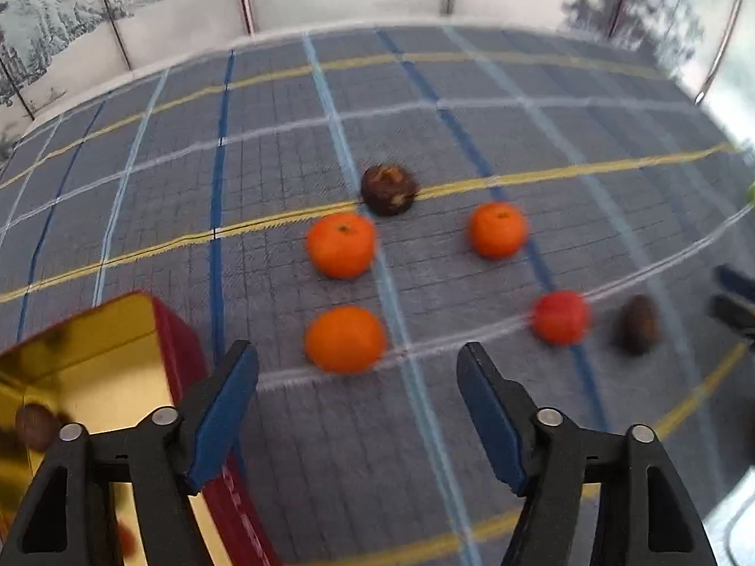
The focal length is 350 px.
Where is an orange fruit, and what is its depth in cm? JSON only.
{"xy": [346, 339], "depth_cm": 16.2}
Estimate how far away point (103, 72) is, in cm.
79.9
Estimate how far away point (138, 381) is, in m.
0.174
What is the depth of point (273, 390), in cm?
17.5
